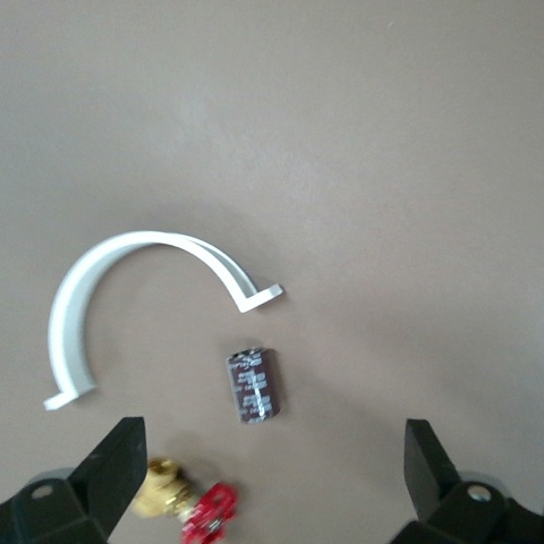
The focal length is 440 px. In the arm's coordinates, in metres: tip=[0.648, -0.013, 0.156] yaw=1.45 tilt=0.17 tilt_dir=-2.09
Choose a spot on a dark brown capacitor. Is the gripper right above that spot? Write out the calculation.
Dark brown capacitor: at (253, 385)
Where the gripper would land: (322, 357)
Gap right in the image ≈ -0.045 m
Gap up in the image ≈ -0.014 m
Image right, in the arm's axes = (cos(yaw), sin(yaw)) = (cos(1.45), sin(1.45)) = (0.121, 0.993)
Image up, in the arm's axes = (-sin(yaw), cos(yaw)) = (-0.993, 0.121)
Move = gap right × image right + gap up × image up = -0.045 × (0.121, 0.993) + (-0.014) × (-0.993, 0.121) = (0.008, -0.046) m
Goal = tip + move = (0.648, -0.013) + (0.008, -0.046) = (0.656, -0.059) m
Length of the move = √(0.008² + (-0.046)²) = 0.047 m
Lined up (within 0.02 m)? 0.047 ≥ 0.02, so no
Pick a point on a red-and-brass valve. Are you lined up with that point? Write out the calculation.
Red-and-brass valve: at (188, 510)
Where the gripper would land: (322, 357)
Gap right in the image ≈ -0.099 m
Gap up in the image ≈ -0.112 m
Image right, in the arm's axes = (cos(yaw), sin(yaw)) = (cos(1.45), sin(1.45)) = (0.121, 0.993)
Image up, in the arm's axes = (-sin(yaw), cos(yaw)) = (-0.993, 0.121)
Move = gap right × image right + gap up × image up = -0.099 × (0.121, 0.993) + (-0.112) × (-0.993, 0.121) = (0.099, -0.112) m
Goal = tip + move = (0.648, -0.013) + (0.099, -0.112) = (0.747, -0.125) m
Length of the move = √(0.099² + (-0.112)²) = 0.149 m
Lined up (within 0.02 m)? 0.149 ≥ 0.02, so no
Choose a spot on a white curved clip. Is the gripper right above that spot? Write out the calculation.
White curved clip: at (85, 278)
Where the gripper would land: (322, 357)
Gap right in the image ≈ -0.179 m
Gap up in the image ≈ 0.061 m
Image right, in the arm's axes = (cos(yaw), sin(yaw)) = (cos(1.45), sin(1.45)) = (0.121, 0.993)
Image up, in the arm's axes = (-sin(yaw), cos(yaw)) = (-0.993, 0.121)
Move = gap right × image right + gap up × image up = -0.179 × (0.121, 0.993) + 0.061 × (-0.993, 0.121) = (-0.082, -0.170) m
Goal = tip + move = (0.648, -0.013) + (-0.082, -0.170) = (0.566, -0.183) m
Length of the move = √((-0.082)² + (-0.170)²) = 0.189 m
Lined up (within 0.02 m)? 0.189 ≥ 0.02, so no
